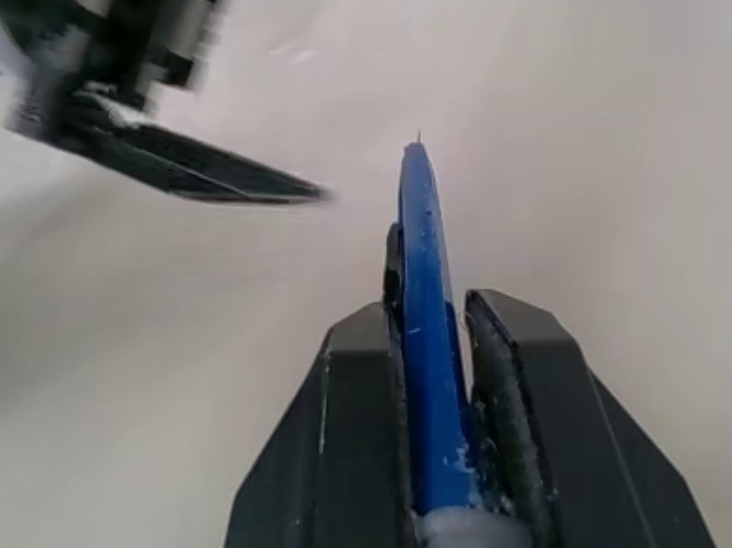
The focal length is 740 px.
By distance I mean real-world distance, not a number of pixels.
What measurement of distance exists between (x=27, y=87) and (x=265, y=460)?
0.552ft

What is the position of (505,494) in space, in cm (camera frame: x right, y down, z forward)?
(1.2, 2.0, 6.5)

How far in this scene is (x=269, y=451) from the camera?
0.066 metres

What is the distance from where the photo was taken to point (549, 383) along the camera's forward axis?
6.9cm

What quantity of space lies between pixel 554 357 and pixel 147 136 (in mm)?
158

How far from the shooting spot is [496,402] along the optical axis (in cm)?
7.2

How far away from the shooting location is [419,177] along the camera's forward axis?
0.405ft

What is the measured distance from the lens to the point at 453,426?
68mm

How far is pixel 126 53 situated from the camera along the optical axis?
8.21 inches

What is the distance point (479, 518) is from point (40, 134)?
17.9 centimetres

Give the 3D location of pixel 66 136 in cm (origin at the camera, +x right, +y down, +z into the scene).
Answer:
(-8.0, -3.7, 20.1)

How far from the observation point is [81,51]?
20.0 centimetres

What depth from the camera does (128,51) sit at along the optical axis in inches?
8.22

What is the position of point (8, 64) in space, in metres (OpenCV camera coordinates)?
(-0.093, -0.054, 0.193)

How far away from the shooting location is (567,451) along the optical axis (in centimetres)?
6.3

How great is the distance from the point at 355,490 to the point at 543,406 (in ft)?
0.062
